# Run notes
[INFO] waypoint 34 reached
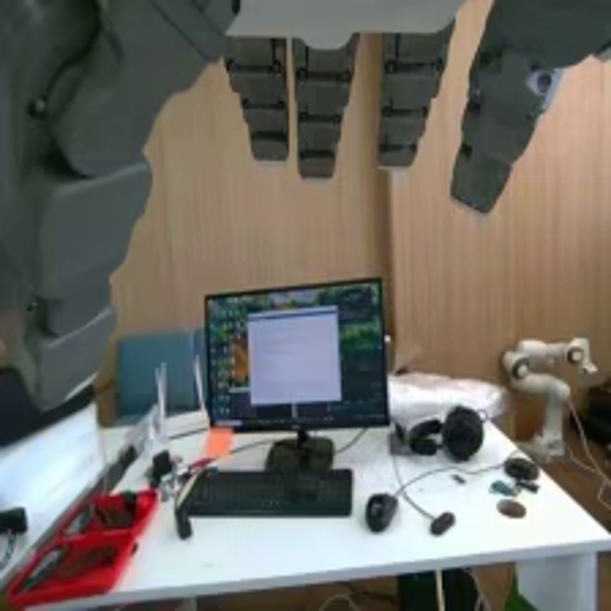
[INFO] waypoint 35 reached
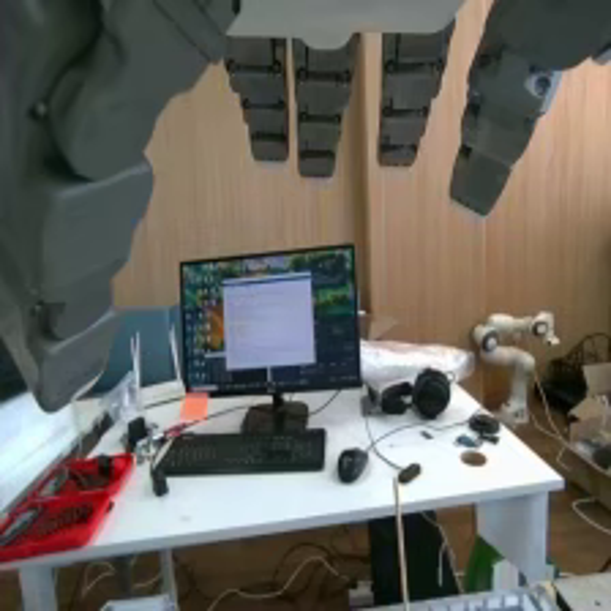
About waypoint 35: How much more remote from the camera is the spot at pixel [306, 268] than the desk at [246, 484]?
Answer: 0.23 m, approximately.
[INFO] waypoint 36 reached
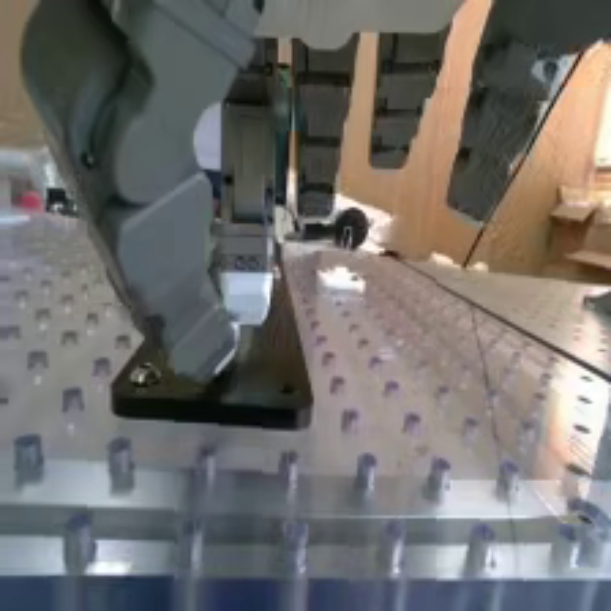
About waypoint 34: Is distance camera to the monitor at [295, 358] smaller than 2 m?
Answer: yes
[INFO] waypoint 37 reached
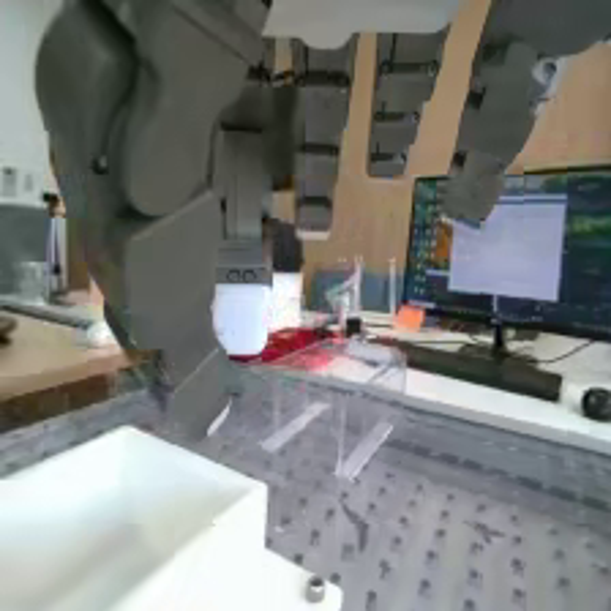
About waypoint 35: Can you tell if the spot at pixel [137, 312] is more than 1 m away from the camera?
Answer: yes
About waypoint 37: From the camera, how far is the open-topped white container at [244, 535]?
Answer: About 0.17 m from the camera.
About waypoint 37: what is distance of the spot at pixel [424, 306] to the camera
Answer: 1.13 m, roughly.
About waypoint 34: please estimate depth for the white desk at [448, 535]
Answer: The white desk at [448, 535] sits about 0.80 m away.
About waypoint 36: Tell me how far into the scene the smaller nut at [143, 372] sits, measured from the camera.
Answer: Its depth is about 0.13 m.
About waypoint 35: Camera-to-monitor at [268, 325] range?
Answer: Maybe 1.14 m.
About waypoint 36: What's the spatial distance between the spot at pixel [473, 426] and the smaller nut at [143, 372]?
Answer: Somewhere around 0.12 m.
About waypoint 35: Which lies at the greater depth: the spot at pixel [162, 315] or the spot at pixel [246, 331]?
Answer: The more distant is the spot at pixel [162, 315].
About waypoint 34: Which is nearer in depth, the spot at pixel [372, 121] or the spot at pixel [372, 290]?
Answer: the spot at pixel [372, 290]
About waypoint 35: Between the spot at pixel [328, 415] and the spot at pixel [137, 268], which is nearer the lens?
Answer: Pretty sure it's the spot at pixel [328, 415].
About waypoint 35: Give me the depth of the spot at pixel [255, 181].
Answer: The depth is 2.74 m.
